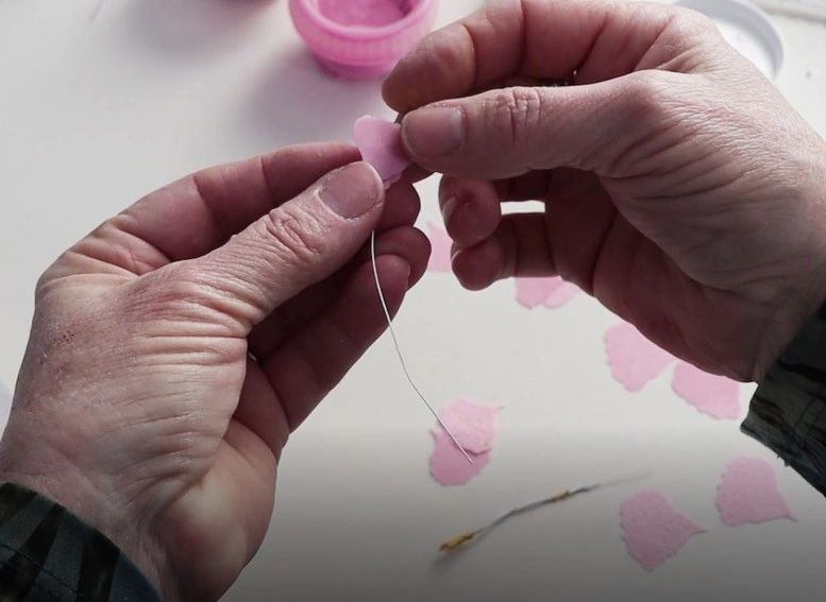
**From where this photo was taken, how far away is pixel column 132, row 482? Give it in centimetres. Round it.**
32 cm

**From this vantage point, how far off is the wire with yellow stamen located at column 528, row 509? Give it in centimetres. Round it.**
39 cm

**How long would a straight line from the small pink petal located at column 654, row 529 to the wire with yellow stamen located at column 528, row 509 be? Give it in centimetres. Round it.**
4 cm

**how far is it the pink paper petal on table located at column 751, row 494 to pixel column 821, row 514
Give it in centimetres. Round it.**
2 cm

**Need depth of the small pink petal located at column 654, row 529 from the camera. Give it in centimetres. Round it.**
39 cm

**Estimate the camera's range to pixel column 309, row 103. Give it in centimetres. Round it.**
46 cm

